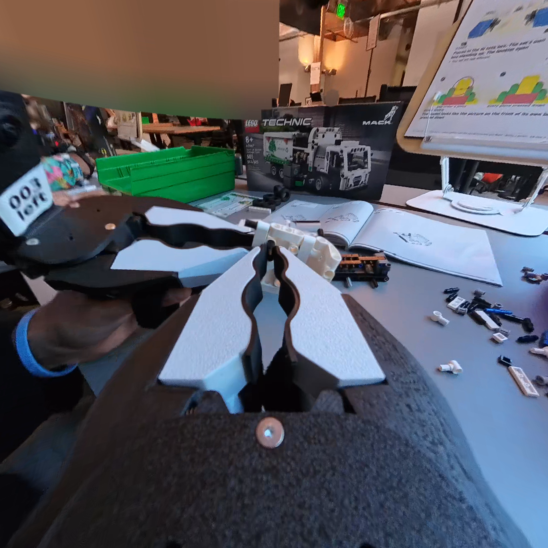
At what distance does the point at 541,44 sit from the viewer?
339 millimetres

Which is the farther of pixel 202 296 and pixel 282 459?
pixel 202 296

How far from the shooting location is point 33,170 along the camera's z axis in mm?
137

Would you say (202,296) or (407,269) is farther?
(407,269)

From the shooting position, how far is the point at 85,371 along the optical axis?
8.25 inches

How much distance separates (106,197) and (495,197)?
3.887 metres

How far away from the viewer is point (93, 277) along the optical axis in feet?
0.433

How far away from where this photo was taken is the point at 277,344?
0.740ft

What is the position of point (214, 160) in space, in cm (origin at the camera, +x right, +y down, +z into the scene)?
(-15.1, -28.7, 58.2)

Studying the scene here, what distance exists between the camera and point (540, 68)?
0.338 meters

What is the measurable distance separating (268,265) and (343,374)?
0.362 ft

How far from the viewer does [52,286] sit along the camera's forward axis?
13.3 cm

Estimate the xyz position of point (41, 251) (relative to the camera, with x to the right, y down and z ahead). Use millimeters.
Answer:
(-139, -14, 137)

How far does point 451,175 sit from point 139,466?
157.6 centimetres

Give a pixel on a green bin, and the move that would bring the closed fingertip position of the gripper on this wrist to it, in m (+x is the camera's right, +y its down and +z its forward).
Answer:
(169, 172), offset (-0.232, -0.210, 0.357)

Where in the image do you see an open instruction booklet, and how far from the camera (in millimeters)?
(400, 234), 384 millimeters

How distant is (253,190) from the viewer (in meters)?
0.655

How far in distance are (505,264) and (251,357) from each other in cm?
41.8

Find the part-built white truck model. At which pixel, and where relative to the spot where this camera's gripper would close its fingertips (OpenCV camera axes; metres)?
(308,249), offset (0.024, -0.001, 0.002)

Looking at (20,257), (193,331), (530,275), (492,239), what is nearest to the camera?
(193,331)
